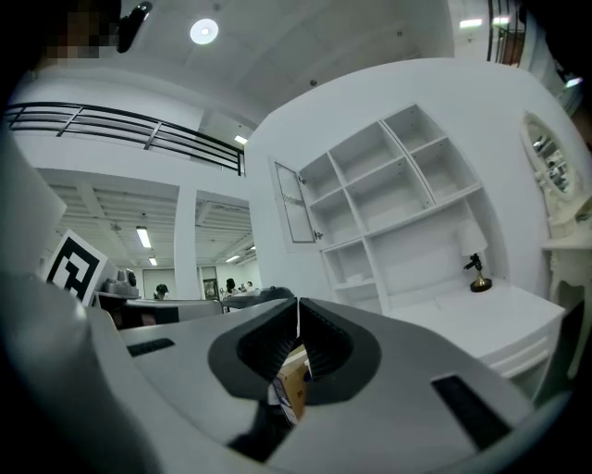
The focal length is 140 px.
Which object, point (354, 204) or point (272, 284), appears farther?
point (272, 284)

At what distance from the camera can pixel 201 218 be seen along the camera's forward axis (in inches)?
92.59

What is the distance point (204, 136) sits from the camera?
6.879 ft

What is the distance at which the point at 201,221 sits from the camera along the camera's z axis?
8.067ft

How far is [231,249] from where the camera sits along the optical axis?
4696 mm

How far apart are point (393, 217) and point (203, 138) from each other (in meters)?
3.253

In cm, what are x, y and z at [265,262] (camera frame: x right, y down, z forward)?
(-40.2, 36.1, 170.8)

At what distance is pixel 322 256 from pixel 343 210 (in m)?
0.429

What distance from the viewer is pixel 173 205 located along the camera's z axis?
173.7 cm

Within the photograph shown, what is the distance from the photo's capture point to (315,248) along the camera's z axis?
856 mm

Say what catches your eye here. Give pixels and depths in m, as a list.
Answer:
- pack (358,277): 0.770 m

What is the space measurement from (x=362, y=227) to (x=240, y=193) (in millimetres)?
1976

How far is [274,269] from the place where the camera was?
1.597m

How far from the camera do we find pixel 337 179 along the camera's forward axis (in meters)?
1.113

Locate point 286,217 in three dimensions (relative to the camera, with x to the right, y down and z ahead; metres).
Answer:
(-0.064, -0.091, 0.757)

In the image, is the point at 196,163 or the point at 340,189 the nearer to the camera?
the point at 340,189

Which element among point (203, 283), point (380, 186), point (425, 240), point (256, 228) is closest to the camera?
point (425, 240)

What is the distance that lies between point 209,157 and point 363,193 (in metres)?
2.804
